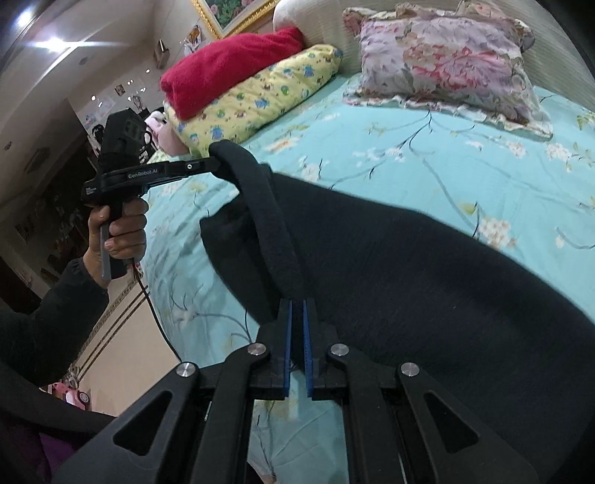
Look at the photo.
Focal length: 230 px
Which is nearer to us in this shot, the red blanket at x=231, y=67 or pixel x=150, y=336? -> red blanket at x=231, y=67
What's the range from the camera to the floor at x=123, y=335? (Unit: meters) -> 1.526
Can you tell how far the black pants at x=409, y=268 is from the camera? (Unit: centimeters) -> 15.5
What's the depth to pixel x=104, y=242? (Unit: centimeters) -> 19.7
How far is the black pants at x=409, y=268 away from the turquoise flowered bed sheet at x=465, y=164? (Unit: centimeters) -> 18.1
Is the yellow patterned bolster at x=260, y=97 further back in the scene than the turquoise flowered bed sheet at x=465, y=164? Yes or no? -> yes
